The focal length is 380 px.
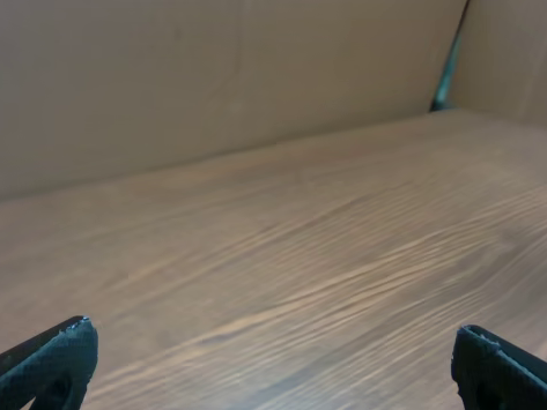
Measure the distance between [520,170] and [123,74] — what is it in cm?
67.2

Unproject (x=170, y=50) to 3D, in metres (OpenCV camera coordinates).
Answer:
(-0.151, -0.227, 0.551)

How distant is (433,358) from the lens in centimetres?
30.4

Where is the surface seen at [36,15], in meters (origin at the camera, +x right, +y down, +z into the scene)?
(-0.284, -0.227, 0.449)

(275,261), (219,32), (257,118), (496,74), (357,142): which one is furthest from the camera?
(496,74)

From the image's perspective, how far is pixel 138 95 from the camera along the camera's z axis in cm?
55.9

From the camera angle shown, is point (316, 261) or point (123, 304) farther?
point (316, 261)

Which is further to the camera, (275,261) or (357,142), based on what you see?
(357,142)

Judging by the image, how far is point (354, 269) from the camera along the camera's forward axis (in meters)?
0.404

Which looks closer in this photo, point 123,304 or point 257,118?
point 123,304

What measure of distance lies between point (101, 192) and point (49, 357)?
52.2 cm

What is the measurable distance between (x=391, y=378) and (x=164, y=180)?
0.434m

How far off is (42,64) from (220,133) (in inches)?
11.15

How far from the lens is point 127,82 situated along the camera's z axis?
541mm

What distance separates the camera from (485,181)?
0.605 m

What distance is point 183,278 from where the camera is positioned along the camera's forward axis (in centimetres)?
38.6

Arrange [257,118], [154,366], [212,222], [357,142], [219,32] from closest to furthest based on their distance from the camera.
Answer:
[154,366] → [212,222] → [219,32] → [257,118] → [357,142]

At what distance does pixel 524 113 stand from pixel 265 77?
693mm

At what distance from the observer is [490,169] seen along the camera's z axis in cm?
65.4

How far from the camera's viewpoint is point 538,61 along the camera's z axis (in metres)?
0.874

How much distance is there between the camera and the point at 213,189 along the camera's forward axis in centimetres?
56.3

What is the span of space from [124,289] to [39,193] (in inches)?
10.97

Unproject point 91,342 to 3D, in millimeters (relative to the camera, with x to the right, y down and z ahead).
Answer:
(-46, 35, 96)
